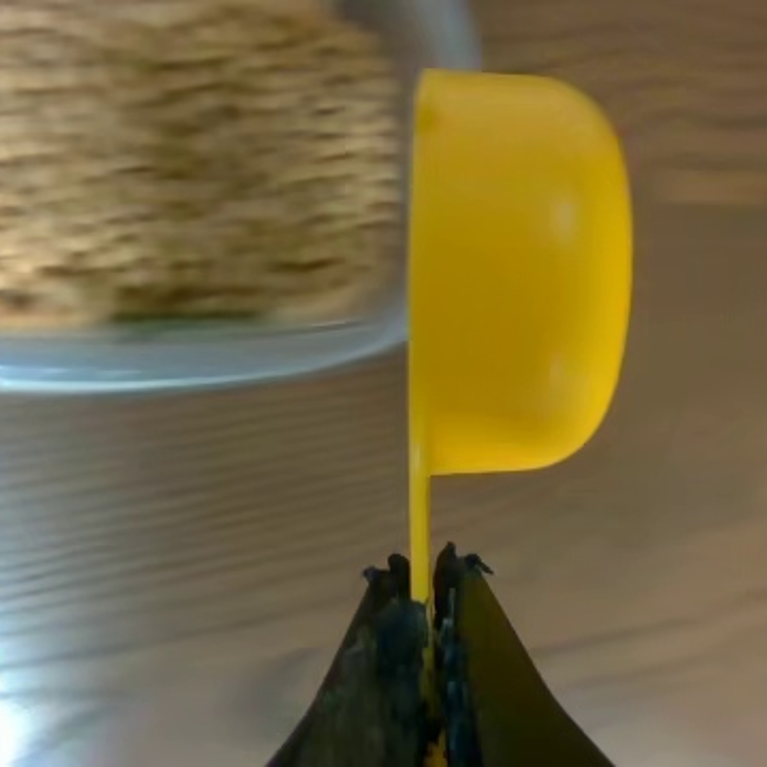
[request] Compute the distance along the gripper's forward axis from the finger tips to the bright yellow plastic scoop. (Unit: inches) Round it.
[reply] 1
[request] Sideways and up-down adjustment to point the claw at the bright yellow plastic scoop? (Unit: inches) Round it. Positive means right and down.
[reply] [+1, -2]
